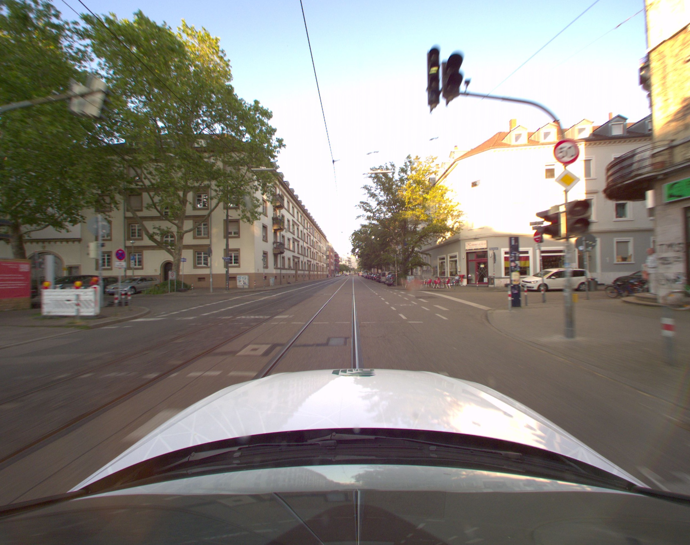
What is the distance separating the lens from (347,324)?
7519 mm

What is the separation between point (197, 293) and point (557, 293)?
2676 cm

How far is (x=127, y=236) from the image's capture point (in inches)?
1103

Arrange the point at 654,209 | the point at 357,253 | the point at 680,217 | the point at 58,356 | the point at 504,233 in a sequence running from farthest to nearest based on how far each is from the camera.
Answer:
the point at 357,253 > the point at 504,233 > the point at 654,209 > the point at 680,217 > the point at 58,356

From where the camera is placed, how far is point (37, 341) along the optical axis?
22.7 ft

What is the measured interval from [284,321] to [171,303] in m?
10.5

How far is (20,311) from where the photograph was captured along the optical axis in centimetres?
1207

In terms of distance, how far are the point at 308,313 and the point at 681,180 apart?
1280 centimetres

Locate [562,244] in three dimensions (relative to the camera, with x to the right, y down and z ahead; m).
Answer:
(18.13, -2.24, 22.01)

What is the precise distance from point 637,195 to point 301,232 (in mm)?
49232

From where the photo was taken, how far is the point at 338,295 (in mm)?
18116

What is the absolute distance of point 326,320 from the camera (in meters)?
8.44

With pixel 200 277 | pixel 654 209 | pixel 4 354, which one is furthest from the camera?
pixel 200 277

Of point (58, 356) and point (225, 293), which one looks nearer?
point (58, 356)

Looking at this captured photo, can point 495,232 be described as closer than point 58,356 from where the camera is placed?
No

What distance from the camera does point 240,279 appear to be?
2740 centimetres

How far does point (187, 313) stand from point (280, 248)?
24.6 metres

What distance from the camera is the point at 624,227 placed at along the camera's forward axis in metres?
21.4

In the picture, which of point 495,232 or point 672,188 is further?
point 495,232

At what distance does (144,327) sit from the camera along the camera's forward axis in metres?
8.15

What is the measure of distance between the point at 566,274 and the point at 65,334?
2664 cm

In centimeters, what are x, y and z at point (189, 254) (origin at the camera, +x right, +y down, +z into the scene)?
(-1736, -182, 2794)

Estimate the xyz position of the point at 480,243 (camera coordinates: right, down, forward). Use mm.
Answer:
(11888, -2503, 23433)
